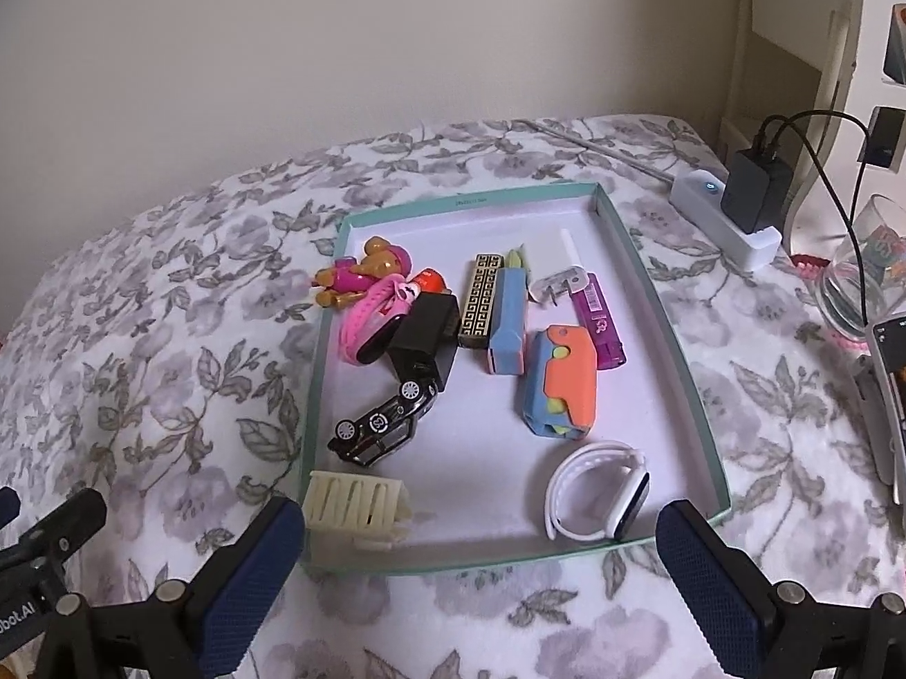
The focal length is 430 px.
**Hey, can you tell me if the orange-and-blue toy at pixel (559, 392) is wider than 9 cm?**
No.

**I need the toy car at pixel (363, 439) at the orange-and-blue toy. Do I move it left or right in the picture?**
Right.

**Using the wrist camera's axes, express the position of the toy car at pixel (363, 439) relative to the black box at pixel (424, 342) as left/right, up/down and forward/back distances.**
Left by 3.3 cm, down by 5.5 cm, back by 1.5 cm.

